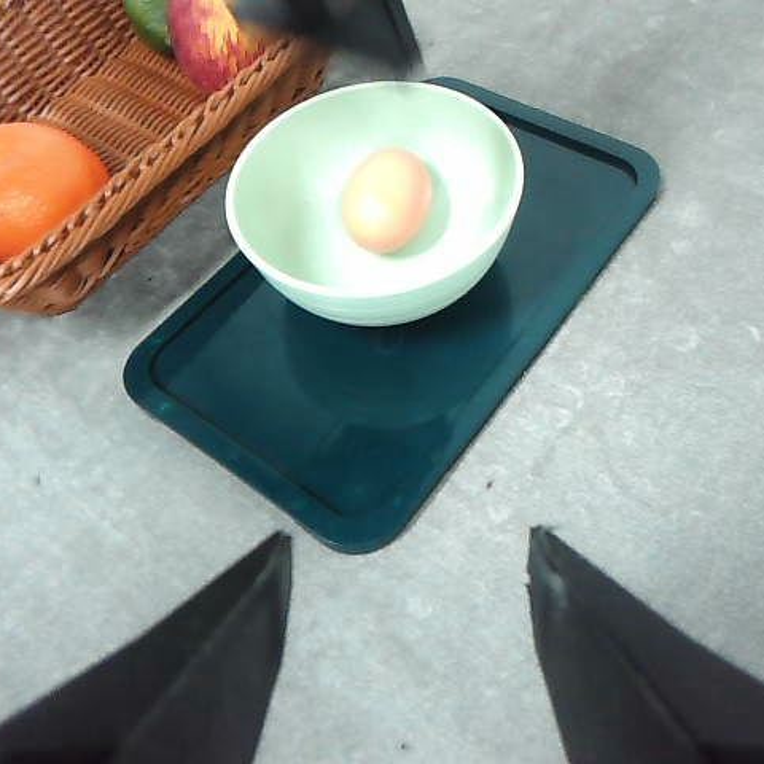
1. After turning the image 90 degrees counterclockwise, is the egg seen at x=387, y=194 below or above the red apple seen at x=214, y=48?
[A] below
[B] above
[B] above
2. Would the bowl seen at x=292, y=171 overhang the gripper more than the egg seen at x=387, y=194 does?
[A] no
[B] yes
[B] yes
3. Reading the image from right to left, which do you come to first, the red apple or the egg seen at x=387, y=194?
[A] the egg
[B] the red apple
[A] the egg
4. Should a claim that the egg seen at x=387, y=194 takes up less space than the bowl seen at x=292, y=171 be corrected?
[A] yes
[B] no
[B] no
